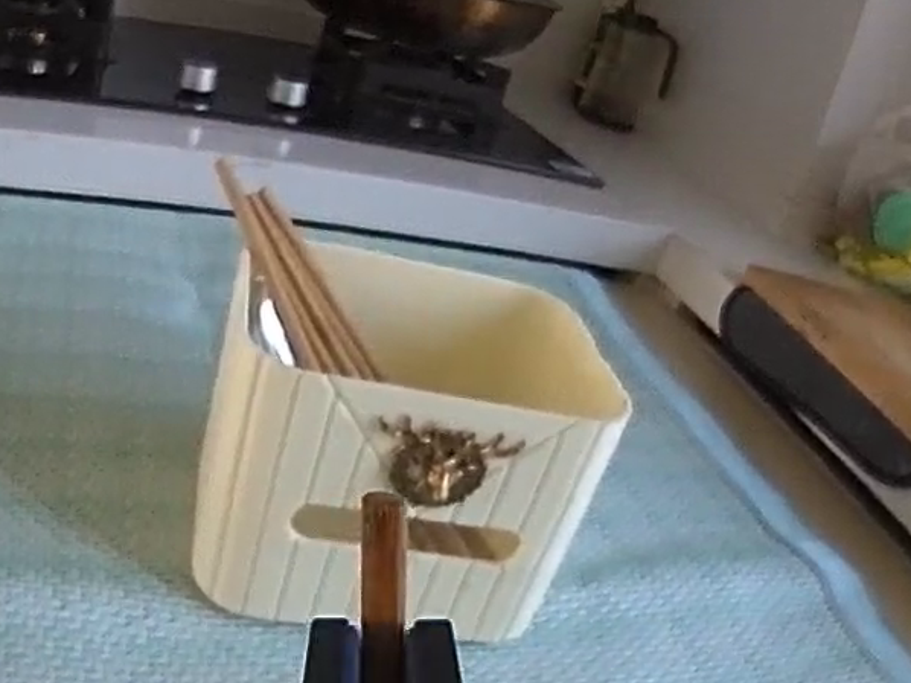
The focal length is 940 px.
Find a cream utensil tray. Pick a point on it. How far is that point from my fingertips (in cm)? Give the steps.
Where the fingertips would meet: pixel (370, 655), depth: about 13.1 cm
Cream utensil tray: pixel (494, 421), depth: about 34.6 cm
Ahead = object depth - fingertip depth = 34.6 - 13.1 = 21.5 cm
Right of the fingertips: about 4.5 cm
Down from the fingertips: about -3.0 cm
Total distance = sqrt(ahead^2 + right^2 + down^2) = sqrt(21.5^2 + 4.5^2 + (-3.0)^2) = 22.2 cm
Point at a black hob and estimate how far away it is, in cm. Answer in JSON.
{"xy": [358, 90], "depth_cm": 94.5}
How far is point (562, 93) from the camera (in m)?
1.355
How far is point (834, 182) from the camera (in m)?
0.981
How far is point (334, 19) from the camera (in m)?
0.938
